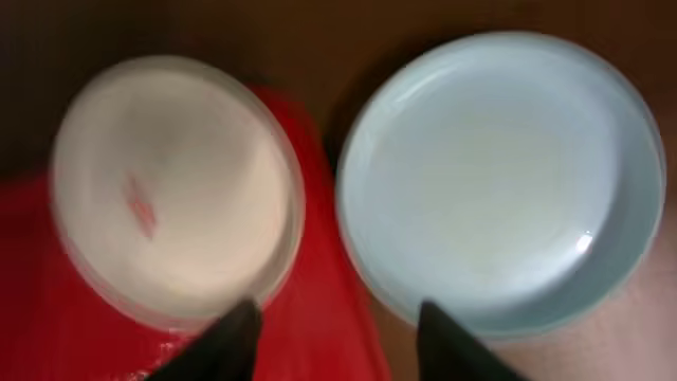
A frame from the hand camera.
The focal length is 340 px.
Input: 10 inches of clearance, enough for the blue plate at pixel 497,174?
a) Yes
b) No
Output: a
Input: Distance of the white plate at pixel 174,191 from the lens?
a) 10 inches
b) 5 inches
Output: a
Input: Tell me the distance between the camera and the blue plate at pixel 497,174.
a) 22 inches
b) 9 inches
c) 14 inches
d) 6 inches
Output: b
